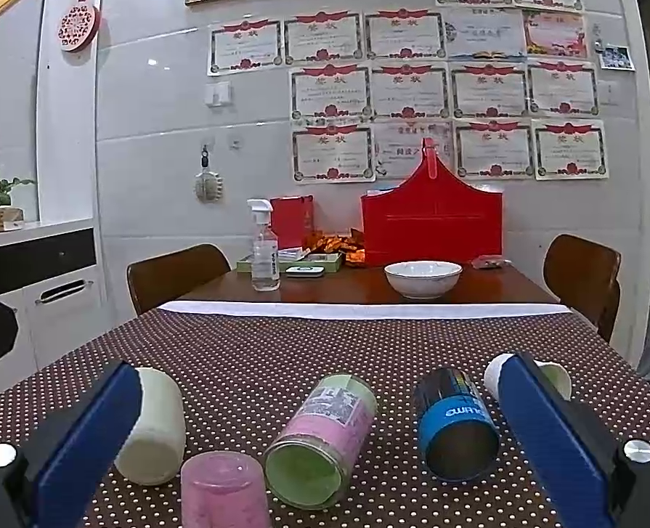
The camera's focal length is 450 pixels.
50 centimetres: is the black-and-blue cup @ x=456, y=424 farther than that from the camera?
no
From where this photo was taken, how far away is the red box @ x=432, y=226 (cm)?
Approximately 126.5 centimetres.
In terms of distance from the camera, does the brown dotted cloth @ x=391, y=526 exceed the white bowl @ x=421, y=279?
no
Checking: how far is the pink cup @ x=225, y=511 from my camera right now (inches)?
Estimated at 10.0 inches.
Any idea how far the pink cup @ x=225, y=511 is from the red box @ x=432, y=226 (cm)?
About 111.0 centimetres.
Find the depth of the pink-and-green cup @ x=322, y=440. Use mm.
Estimated at 321 millimetres.
